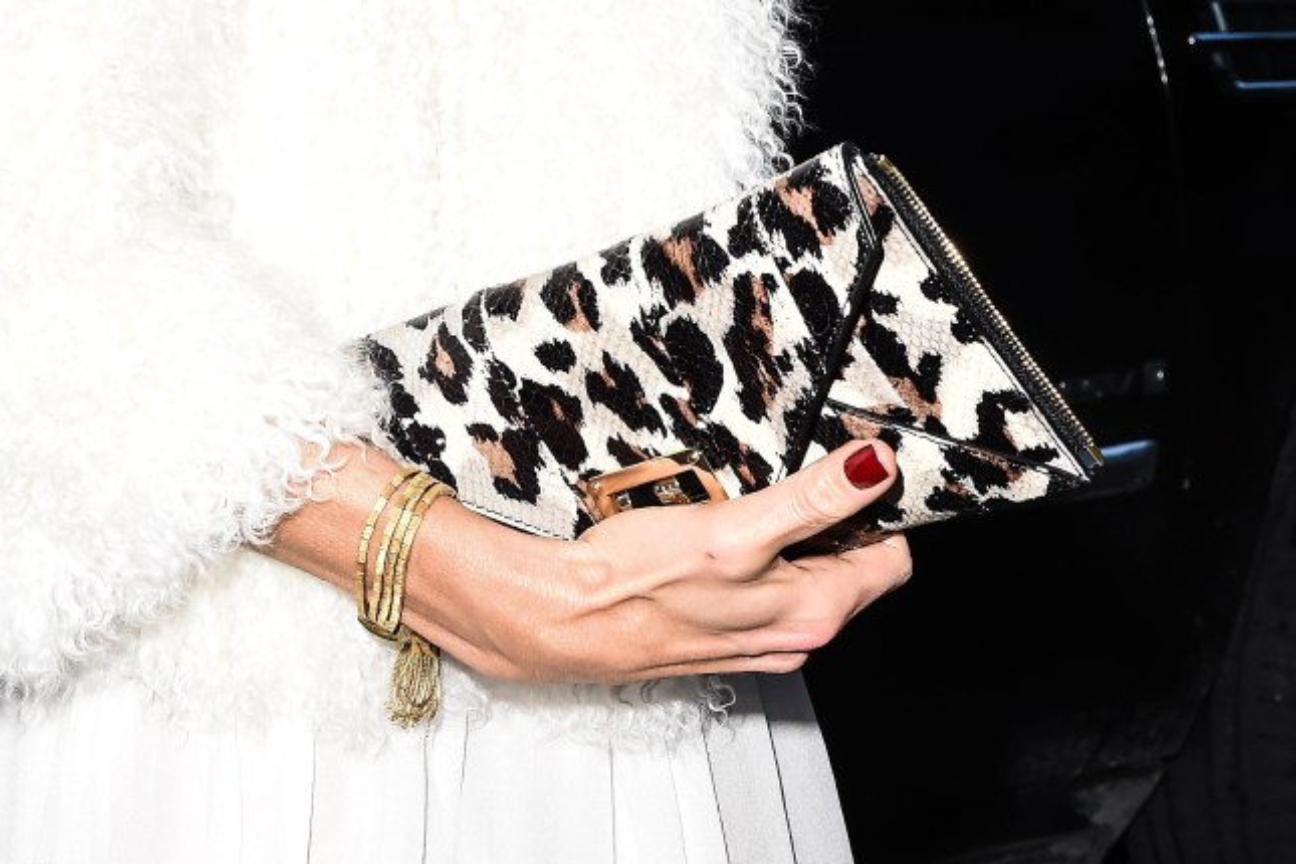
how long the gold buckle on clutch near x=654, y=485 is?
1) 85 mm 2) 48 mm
2
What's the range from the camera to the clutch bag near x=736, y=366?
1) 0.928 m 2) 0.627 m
1
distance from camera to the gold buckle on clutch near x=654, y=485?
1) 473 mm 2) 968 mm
2
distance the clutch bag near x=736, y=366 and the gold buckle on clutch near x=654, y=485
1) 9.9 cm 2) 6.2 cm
2
